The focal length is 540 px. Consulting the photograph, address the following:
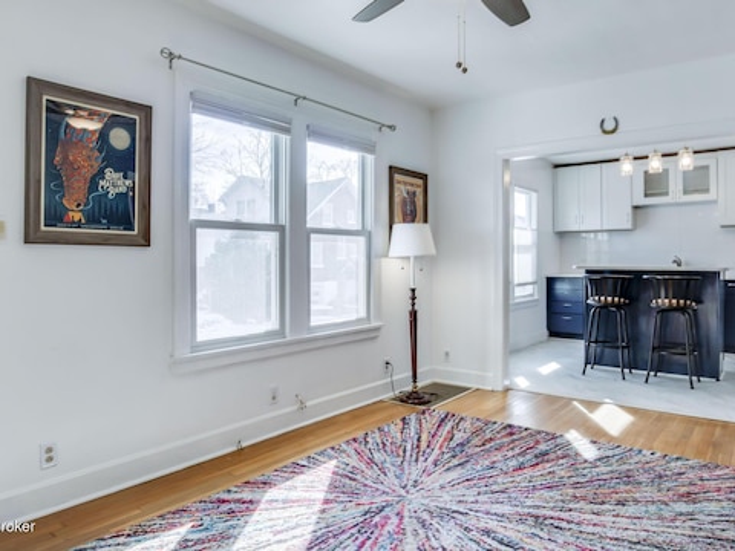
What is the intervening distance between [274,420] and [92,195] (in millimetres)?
1745

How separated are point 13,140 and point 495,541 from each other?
8.59 feet

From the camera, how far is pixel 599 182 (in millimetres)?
7302

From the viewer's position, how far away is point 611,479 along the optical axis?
2704 millimetres

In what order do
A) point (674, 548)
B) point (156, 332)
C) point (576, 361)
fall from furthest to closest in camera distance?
point (576, 361) > point (156, 332) > point (674, 548)

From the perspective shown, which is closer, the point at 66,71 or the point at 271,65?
the point at 66,71

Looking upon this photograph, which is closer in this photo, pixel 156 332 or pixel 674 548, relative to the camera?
pixel 674 548

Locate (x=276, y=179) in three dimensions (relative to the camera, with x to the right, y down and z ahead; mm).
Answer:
(-595, -627, 3529)

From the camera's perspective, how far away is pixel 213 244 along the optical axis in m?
3.16

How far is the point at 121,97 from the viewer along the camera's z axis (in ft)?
8.88

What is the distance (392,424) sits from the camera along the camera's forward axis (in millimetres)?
3657

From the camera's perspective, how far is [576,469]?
112 inches

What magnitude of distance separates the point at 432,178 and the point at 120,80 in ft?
9.73

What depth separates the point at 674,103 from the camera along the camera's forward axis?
3.82 metres

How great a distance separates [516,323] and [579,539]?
4.87 meters

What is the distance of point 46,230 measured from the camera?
242cm

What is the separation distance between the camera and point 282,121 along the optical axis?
349 centimetres

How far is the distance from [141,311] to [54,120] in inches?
38.7

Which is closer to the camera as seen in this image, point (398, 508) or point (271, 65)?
point (398, 508)

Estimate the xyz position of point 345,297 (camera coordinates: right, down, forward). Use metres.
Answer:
(-0.17, 0.17, 4.13)

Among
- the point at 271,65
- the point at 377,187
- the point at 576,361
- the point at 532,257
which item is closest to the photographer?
the point at 271,65

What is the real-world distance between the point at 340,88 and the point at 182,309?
2063 millimetres

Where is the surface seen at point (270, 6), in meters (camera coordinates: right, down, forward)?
(-0.54, -1.49, 2.99)
